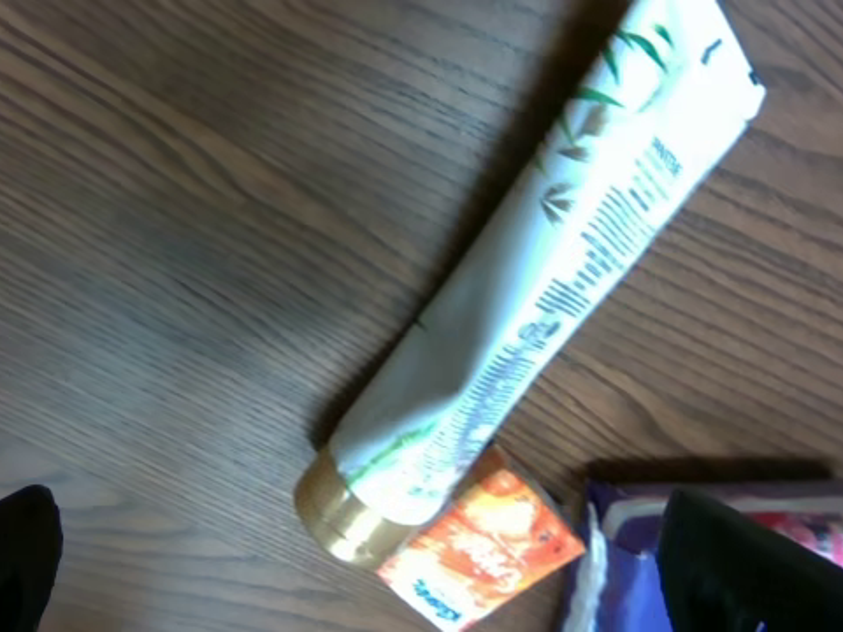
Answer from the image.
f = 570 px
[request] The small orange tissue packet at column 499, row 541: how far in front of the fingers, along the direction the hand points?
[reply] 9.7 centimetres.
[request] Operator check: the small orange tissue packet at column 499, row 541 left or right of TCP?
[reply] Right.
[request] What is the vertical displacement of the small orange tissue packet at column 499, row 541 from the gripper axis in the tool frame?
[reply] Down 11.1 centimetres.
